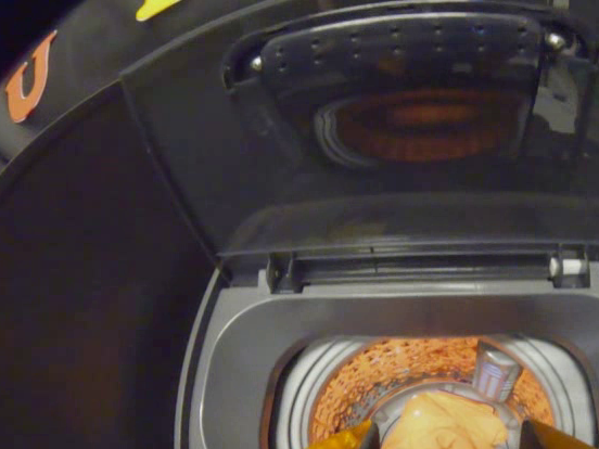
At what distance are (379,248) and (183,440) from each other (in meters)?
0.233

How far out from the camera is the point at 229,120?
0.232 meters

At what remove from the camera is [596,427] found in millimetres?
152

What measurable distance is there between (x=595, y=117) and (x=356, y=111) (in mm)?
144

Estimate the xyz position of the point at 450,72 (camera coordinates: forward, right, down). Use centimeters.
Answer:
(16.7, 7.1, -10.2)

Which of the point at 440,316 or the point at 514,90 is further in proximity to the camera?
the point at 440,316

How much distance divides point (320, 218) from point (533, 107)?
16.8 cm

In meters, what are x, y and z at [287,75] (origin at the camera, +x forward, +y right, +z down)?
(0.199, -0.019, -0.104)

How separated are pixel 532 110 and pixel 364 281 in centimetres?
18.7

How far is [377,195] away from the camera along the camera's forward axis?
235mm

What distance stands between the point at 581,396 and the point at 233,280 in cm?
33.3

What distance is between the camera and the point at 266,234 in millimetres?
287

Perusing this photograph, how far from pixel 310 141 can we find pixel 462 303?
0.169 metres

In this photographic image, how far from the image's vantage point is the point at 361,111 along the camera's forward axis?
20.1cm

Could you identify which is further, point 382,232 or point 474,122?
point 382,232

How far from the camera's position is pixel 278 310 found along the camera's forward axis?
0.927 feet

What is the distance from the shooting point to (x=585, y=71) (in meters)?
0.132

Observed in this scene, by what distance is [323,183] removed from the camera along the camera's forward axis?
0.242 meters

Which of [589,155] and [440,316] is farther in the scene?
[440,316]

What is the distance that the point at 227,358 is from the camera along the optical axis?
268 millimetres

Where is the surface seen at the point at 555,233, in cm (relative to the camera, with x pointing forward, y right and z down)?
(20.3, 18.0, 0.1)
